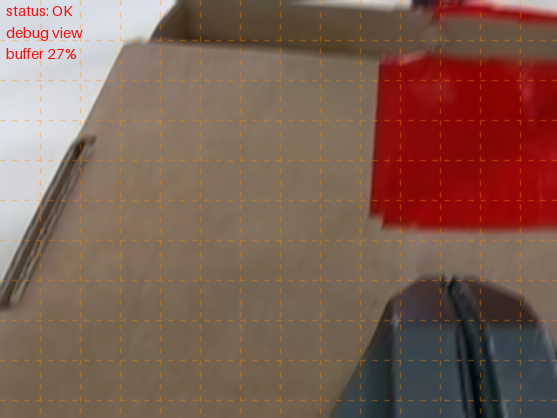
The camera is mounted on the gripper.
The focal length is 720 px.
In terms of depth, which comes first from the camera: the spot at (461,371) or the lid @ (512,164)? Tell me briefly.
It looks like the spot at (461,371) is nearer.
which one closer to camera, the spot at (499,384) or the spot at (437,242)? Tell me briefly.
The closer one is the spot at (499,384).
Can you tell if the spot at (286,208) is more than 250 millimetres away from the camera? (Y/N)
N
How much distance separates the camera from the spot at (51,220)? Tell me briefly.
The depth is 124 millimetres.
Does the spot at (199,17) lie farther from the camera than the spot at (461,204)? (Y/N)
Y
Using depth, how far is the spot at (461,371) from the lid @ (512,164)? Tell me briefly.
Estimated: 64 millimetres.
